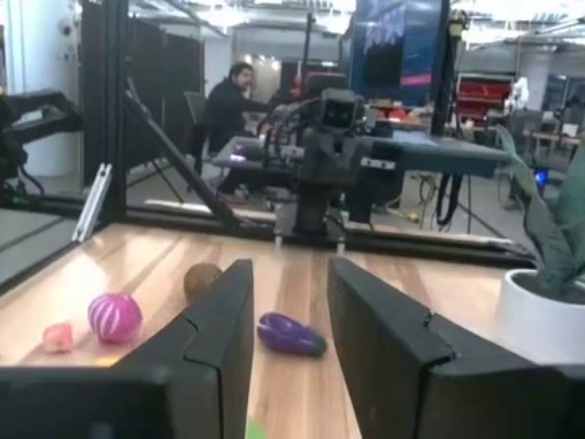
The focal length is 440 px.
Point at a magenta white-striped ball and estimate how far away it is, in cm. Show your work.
Pixel: (116, 317)
Opposite edges: (89, 318), (141, 318)
Size in the image = 141 - 89 = 52 px
Actual size: about 5.0 cm
Distance = focal length * actual size / size in the image = 440 * 5.0 / 52 = 42.3 cm
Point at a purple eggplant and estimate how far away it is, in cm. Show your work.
Pixel: (289, 337)
Opposite edges: (285, 352), (297, 322)
Size in the image = sqrt((297 - 285)^2 + (352 - 322)^2) = 32 px
Actual size: about 3.2 cm
Distance = focal length * actual size / size in the image = 440 * 3.2 / 32 = 44.0 cm
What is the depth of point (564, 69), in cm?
463.8
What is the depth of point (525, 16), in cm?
457.6
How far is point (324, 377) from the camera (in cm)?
41.0
